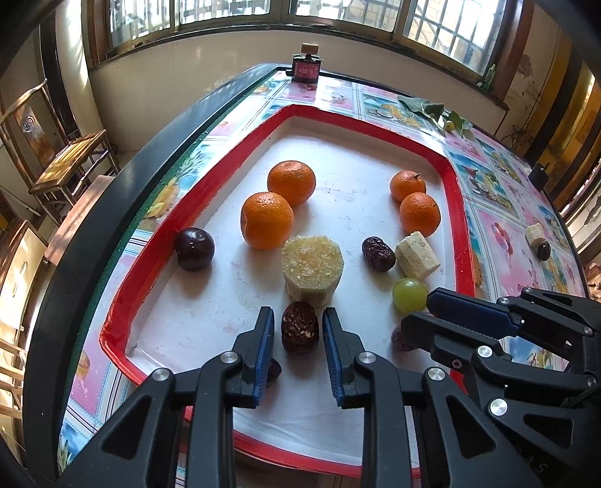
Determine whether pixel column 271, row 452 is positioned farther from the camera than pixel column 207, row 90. no
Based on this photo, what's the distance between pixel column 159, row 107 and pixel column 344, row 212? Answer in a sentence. Going straight from pixel column 159, row 107 to pixel column 344, row 212 covers 154.8 centimetres.
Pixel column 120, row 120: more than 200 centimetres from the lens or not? no
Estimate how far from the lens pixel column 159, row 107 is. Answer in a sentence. In this image, the depth of pixel column 159, row 107 is roughly 104.7 centimetres.
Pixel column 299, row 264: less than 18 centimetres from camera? yes
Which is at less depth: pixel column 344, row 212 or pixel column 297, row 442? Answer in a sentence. Out of pixel column 344, row 212 and pixel column 297, row 442, closest to the camera is pixel column 297, row 442.
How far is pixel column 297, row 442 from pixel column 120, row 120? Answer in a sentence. The 3D distance between pixel column 297, row 442 and pixel column 120, row 120 comes to 189.3 centimetres.
